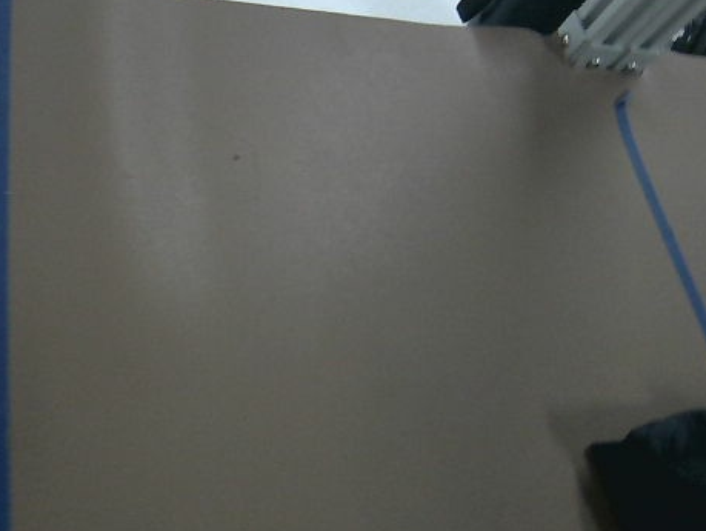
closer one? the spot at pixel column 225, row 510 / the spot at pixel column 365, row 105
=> the spot at pixel column 225, row 510
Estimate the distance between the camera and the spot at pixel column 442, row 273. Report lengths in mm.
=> 403 mm
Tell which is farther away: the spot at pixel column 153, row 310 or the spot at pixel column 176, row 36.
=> the spot at pixel column 176, row 36
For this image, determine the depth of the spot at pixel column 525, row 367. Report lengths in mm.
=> 390 mm
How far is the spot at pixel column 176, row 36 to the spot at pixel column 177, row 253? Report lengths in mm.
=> 147 mm
